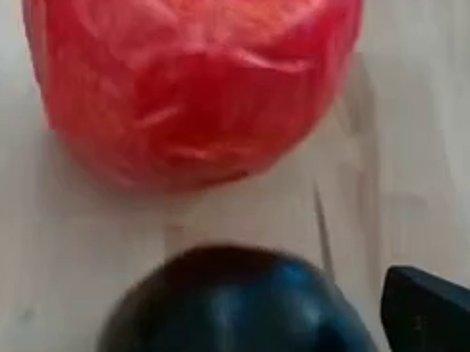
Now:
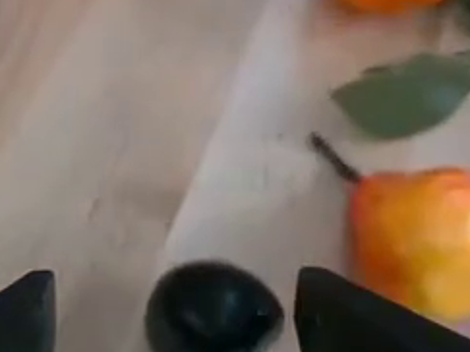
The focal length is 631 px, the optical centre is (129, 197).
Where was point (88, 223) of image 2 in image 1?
out of view
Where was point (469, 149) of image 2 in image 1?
out of view
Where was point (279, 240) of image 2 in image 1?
out of view
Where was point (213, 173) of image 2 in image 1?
out of view
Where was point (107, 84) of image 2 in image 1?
out of view
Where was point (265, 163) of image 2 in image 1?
out of view
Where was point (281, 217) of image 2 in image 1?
out of view
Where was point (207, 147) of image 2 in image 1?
out of view
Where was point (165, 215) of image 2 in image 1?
out of view
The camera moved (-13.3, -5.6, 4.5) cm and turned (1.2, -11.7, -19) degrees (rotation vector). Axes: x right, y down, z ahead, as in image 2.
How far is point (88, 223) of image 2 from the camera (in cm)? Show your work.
Match in image 1: out of view, so can't triangulate
Estimated depth ≈ 14.1 cm
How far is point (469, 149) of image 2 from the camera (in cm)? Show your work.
Match in image 1: out of view, so can't triangulate
Estimated depth ≈ 15.5 cm
